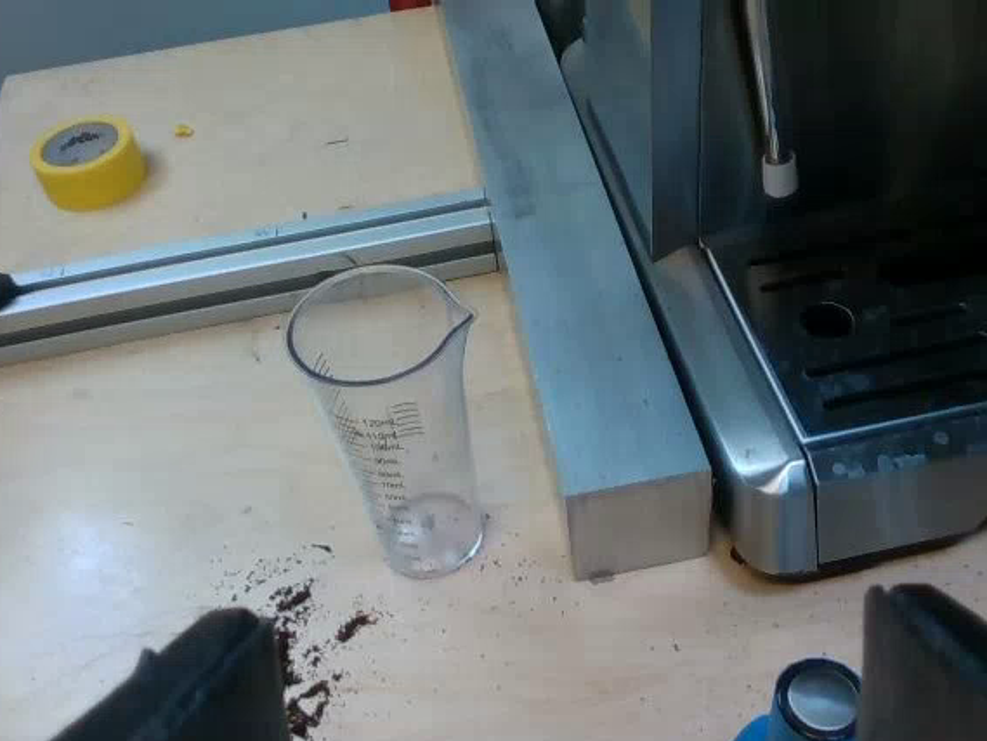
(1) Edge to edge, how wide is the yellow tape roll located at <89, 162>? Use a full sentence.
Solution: The yellow tape roll located at <89, 162> is approximately 5.5 cm in width.
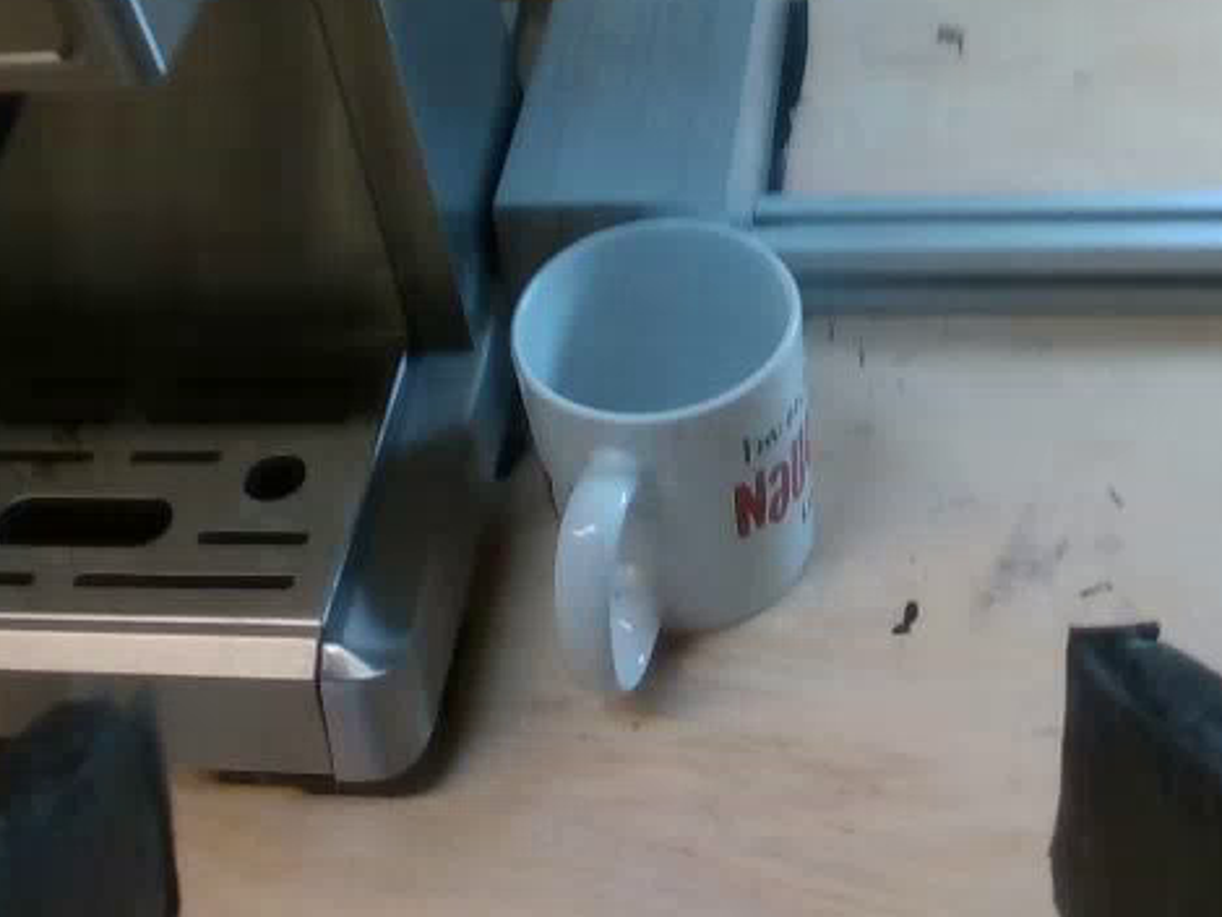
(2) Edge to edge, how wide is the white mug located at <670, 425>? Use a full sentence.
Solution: The white mug located at <670, 425> is approximately 7.5 cm in width.
